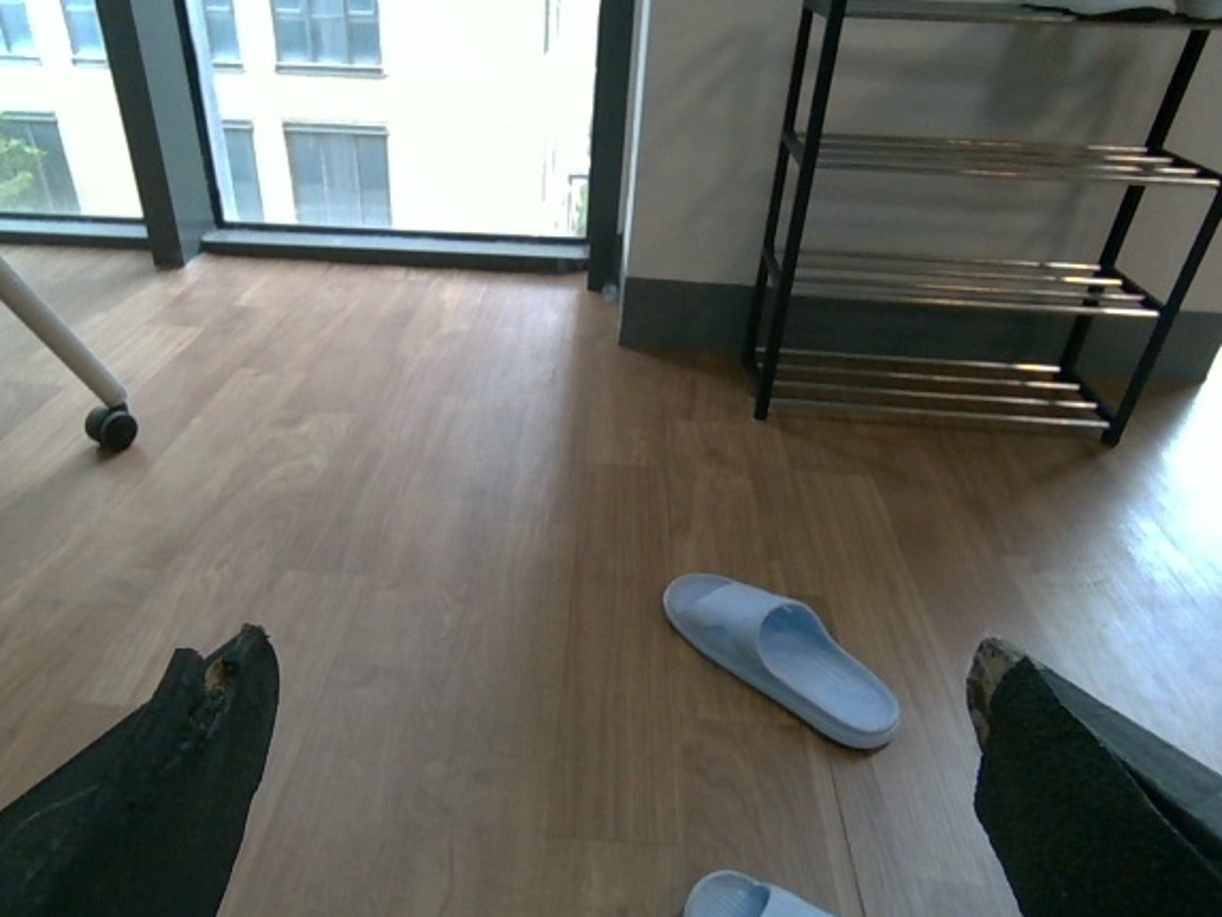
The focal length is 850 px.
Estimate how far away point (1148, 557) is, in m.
0.923
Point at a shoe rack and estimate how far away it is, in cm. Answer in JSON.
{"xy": [1058, 393], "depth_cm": 127.4}
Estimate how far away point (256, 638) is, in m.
0.093
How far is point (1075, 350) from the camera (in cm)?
132.3
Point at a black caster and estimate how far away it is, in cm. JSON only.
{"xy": [109, 425], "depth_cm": 110.7}
